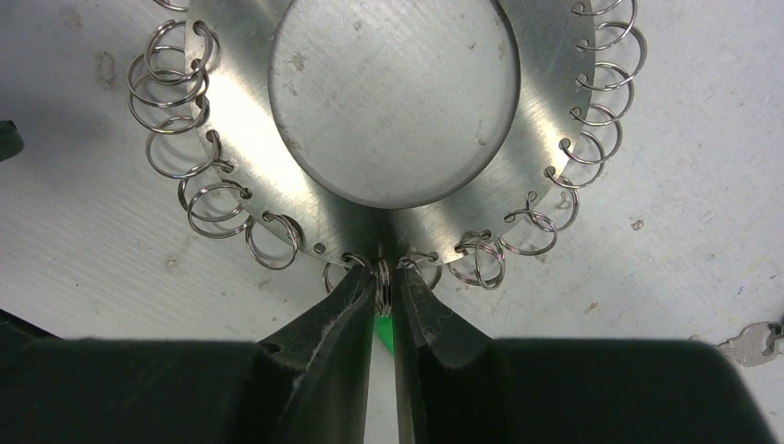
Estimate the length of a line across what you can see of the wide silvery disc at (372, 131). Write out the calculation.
True size ≈ 13.7 cm
Edge pixels: (200, 131), (580, 131)
Size in the image = 580 - 200 = 380 px
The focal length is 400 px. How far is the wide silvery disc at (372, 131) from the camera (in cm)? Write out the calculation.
Distance = focal length × true size / size in the image = 400 × 13.7 / 380 = 14.4 cm
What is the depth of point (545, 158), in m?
0.152
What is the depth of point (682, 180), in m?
0.166
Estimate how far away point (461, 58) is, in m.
0.140
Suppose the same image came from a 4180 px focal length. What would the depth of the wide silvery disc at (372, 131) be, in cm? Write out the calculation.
Distance = focal length × true size / size in the image = 4180 × 13.7 / 380 = 150.7 cm
